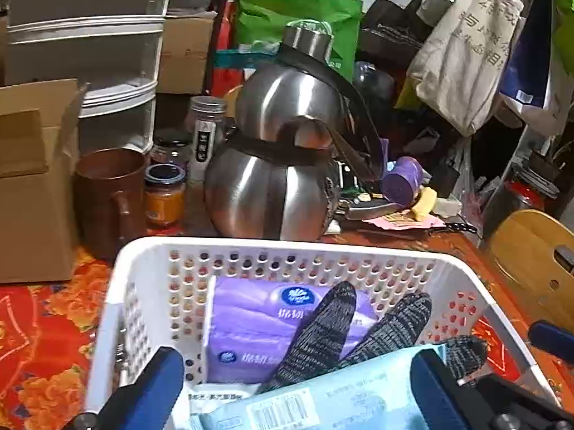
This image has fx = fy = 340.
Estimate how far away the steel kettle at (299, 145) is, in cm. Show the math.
Actual size ≈ 16.4 cm
Edge pixels: (235, 118), (377, 178)
Size in the image = √((377 - 235)² + (178 - 118)²) = 154 px
Depth = focal length · actual size / size in the image = 340 · 16.4 / 154 = 36.2 cm
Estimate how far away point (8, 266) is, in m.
0.277
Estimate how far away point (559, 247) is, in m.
0.642
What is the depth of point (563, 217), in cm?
245.5
